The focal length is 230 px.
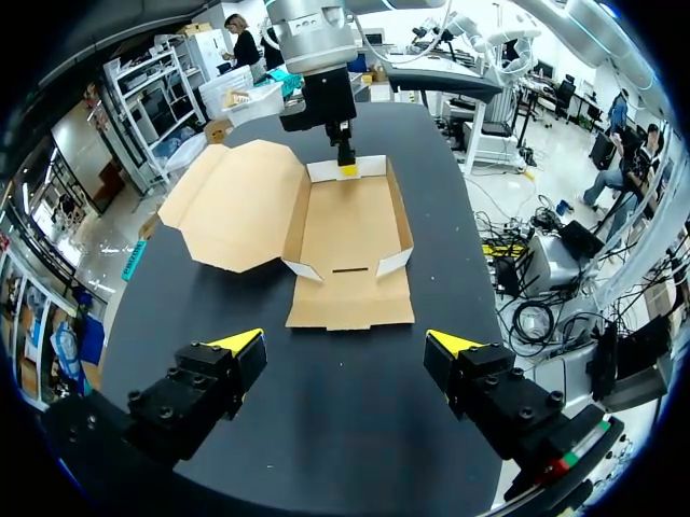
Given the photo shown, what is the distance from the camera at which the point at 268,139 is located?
1.766 ft

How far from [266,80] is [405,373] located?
1.833 metres

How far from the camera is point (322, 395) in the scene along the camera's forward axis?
0.200 m

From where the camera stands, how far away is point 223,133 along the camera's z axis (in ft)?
5.149

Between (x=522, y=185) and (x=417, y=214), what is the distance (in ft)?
5.825

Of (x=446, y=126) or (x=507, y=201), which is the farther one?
(x=446, y=126)

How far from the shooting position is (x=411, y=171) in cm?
37.7

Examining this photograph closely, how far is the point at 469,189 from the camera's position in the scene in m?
1.396

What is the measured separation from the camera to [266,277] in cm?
29.1

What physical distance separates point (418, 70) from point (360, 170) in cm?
118.3

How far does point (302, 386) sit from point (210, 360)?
0.177 meters

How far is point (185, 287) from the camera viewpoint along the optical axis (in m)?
0.299

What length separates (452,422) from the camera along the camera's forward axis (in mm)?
163

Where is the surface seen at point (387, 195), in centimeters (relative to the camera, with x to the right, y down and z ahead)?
(6.4, -9.0, 34.6)

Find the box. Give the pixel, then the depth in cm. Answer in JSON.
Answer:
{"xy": [352, 231], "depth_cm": 31.3}

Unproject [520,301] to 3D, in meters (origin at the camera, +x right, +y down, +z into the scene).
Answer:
(0.799, 0.222, 0.812)

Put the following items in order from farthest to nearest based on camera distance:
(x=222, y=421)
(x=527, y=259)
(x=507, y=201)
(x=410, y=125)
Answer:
(x=507, y=201) > (x=527, y=259) > (x=410, y=125) > (x=222, y=421)

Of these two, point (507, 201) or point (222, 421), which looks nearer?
point (222, 421)
